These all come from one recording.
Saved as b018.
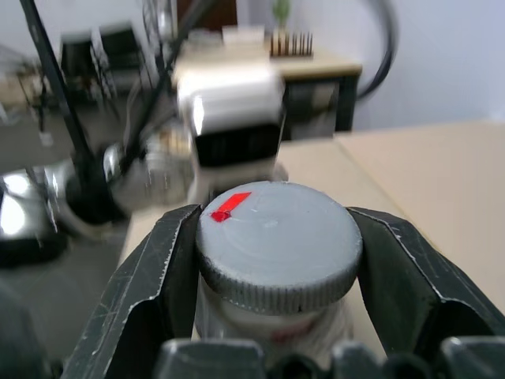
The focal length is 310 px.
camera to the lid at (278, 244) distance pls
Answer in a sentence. Its depth is about 8.4 cm.
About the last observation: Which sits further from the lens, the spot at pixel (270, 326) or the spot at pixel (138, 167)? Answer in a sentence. I think the spot at pixel (138, 167).
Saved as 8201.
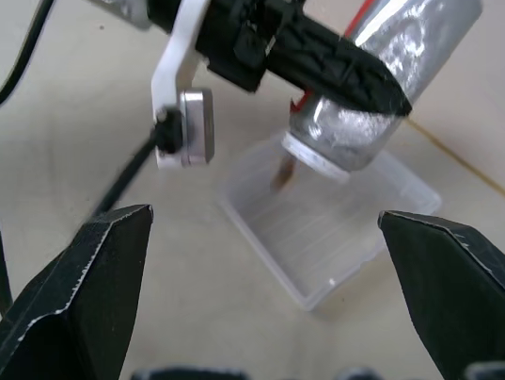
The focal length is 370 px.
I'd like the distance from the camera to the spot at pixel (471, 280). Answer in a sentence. I'd say 6.9 cm.
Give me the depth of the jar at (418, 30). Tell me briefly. 18.0 cm or so.
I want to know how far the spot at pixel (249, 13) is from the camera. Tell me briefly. About 16.8 cm from the camera.
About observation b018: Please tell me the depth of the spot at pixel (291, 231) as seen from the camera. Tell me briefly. About 8.9 cm.
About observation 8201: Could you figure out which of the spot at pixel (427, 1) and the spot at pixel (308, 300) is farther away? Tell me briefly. Looks like the spot at pixel (308, 300).
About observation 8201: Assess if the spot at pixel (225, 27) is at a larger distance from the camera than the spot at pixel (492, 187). No.
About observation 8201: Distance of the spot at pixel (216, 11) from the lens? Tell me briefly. 16.5 cm or so.
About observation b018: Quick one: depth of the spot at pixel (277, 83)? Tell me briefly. Approximately 14.3 cm.
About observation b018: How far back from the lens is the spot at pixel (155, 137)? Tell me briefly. Maybe 23.3 cm.
